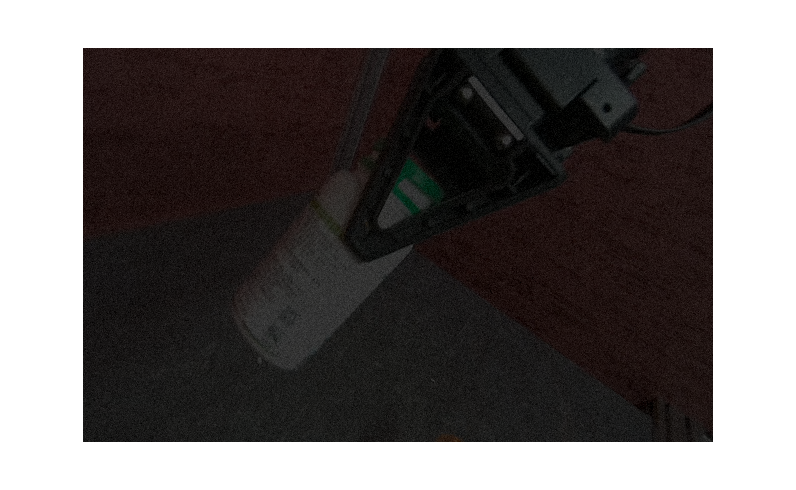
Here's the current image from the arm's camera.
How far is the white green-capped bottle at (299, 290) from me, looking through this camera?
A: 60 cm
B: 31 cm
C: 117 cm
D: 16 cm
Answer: D
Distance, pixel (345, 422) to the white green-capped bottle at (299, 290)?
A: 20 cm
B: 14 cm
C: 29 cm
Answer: C
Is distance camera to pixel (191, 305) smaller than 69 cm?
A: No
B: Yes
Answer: B
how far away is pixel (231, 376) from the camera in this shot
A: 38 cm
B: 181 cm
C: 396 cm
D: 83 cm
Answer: A
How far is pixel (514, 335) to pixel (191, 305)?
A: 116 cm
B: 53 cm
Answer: B
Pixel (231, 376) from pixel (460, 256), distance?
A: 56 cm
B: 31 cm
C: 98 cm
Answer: A
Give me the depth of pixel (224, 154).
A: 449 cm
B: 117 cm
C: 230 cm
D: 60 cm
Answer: D
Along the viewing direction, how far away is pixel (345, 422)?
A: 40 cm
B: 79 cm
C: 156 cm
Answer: A
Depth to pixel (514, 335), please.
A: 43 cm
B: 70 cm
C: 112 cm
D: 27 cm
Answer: B
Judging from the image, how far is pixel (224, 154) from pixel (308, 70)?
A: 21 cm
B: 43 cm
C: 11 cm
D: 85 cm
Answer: A
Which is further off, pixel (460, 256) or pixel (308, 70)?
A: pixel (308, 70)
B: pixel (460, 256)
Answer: B
